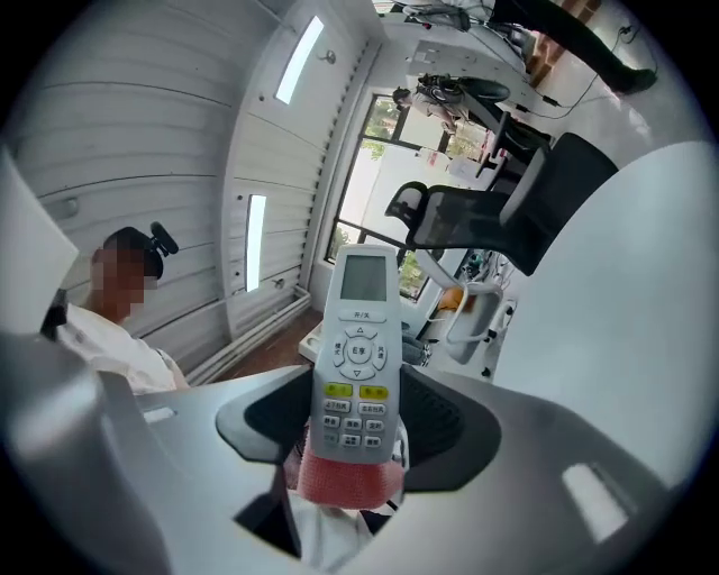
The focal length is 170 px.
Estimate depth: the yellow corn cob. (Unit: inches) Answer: no yellow corn cob visible
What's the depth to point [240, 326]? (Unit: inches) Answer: 91.5
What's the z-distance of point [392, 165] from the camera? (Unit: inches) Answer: 105.0
